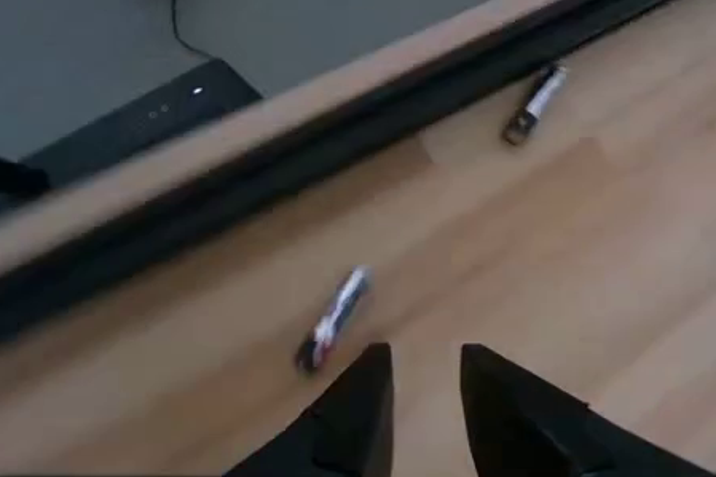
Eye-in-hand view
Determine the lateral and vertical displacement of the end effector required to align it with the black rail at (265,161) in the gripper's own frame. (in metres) 0.051 left, then 0.030 up
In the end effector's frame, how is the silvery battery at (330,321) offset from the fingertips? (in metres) 0.028 left, then 0.028 down, then 0.083 forward
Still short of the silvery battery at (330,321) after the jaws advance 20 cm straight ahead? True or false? false
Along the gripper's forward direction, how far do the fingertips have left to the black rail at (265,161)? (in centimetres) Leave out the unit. 9.4
